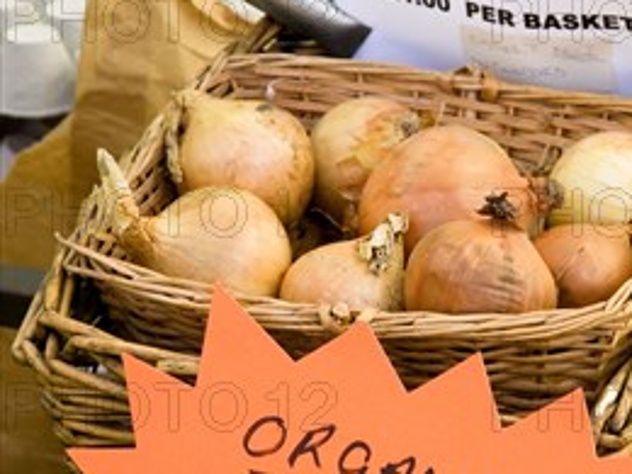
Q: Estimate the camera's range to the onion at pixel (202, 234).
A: Close to 137 centimetres.
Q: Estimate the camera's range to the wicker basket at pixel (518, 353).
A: Close to 130 centimetres.
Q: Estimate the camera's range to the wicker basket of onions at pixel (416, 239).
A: Close to 140 centimetres.
